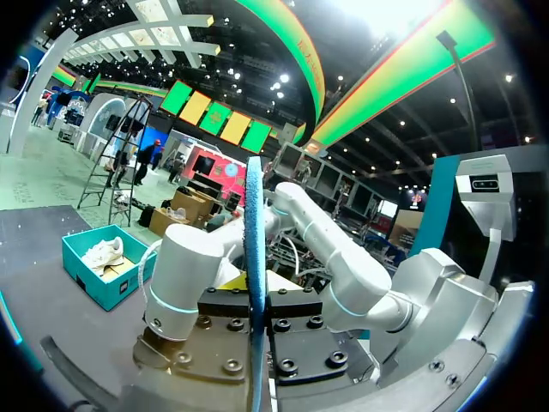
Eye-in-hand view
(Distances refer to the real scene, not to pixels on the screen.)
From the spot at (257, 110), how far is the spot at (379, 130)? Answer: about 479.4 centimeters
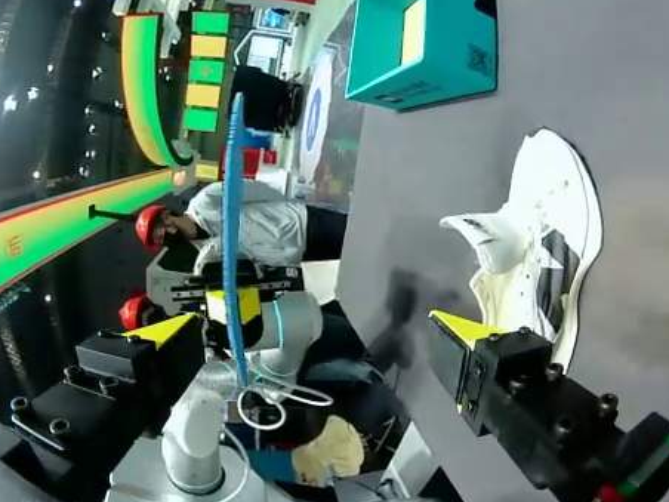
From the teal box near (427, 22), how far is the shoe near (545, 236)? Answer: about 30.8 centimeters
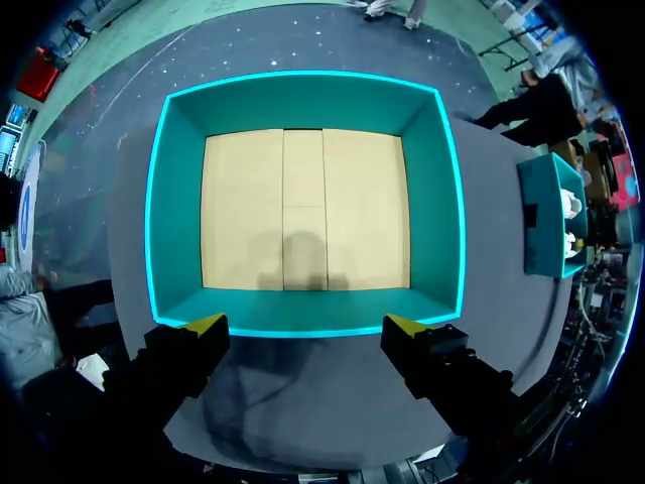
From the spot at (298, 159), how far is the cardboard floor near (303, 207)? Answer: about 7.9 centimeters
